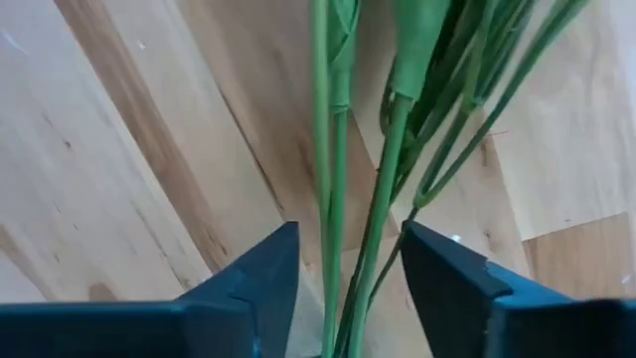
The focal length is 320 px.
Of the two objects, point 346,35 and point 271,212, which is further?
point 271,212

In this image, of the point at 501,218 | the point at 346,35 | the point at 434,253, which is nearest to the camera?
the point at 434,253

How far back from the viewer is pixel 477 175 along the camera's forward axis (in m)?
0.12

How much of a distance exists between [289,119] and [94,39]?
0.269 feet

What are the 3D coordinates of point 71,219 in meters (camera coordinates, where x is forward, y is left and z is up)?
(0.152, 0.120, -0.019)

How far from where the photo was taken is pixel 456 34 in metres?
0.10

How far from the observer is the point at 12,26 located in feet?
0.41

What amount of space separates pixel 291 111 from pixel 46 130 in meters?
0.11

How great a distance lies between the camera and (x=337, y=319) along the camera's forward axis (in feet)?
0.49

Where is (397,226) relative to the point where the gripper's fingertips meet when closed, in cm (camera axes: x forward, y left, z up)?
(2.6, -2.0, -0.1)

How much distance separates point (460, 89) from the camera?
104 mm

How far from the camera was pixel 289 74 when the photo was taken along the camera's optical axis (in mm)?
120

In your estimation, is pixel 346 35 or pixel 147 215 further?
pixel 147 215

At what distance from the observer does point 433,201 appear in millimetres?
130

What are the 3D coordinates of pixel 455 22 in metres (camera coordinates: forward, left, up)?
(0.100, -0.041, 0.049)

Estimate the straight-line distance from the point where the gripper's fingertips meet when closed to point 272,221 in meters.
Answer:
0.04

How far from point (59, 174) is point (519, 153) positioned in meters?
0.20

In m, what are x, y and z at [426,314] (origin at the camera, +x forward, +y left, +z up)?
(0.086, -0.028, -0.036)

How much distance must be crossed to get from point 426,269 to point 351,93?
68 millimetres

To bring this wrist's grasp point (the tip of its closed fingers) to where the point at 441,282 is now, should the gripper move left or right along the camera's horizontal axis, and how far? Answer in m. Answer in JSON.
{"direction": "right", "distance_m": 0.018}

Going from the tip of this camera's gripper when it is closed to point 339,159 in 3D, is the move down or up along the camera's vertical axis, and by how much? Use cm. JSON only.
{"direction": "up", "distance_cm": 2.6}

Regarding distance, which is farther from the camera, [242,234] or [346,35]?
[242,234]

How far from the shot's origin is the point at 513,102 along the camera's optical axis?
115 millimetres

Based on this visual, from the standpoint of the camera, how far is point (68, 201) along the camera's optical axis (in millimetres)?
149

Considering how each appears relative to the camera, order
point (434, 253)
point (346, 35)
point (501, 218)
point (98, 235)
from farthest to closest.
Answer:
point (98, 235), point (501, 218), point (346, 35), point (434, 253)

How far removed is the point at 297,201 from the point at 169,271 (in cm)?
7.5

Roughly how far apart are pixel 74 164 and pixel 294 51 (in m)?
0.11
